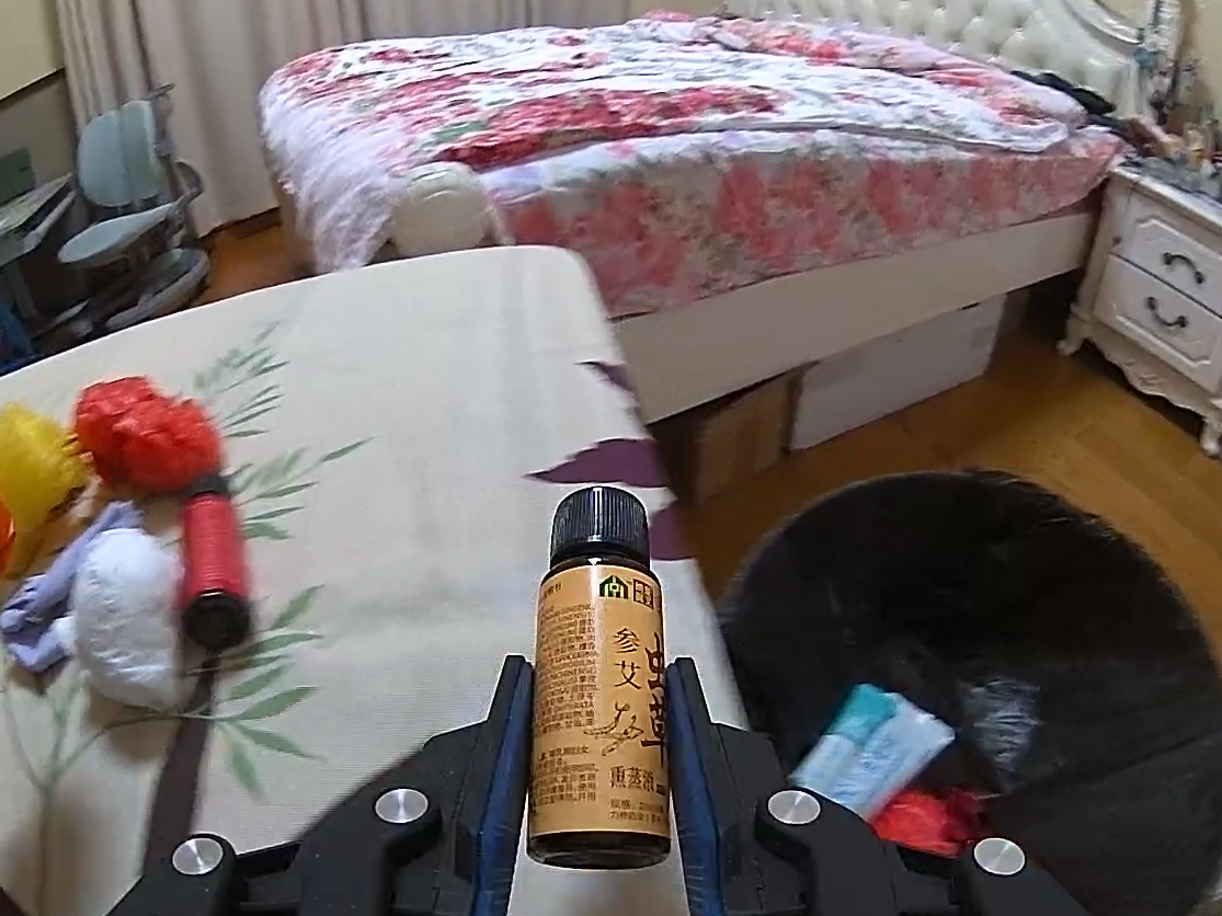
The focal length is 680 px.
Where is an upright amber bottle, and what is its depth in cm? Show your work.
Position in the image: (597, 684)
Edge pixels: (534, 678), (664, 678)
Apparent size = 664 - 534 = 130 px
Real size ≈ 2.2 cm
Distance = focal length · real size / apparent size = 680 · 2.2 / 130 = 11.5 cm
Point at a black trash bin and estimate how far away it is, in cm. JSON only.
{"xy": [1039, 618], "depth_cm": 34.3}
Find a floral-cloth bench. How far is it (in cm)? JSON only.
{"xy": [403, 421], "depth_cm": 27.6}
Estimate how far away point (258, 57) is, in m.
2.038
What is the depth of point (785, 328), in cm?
95.6
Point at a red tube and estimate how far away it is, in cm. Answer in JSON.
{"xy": [214, 554], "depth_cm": 19.2}
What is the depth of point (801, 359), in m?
1.027
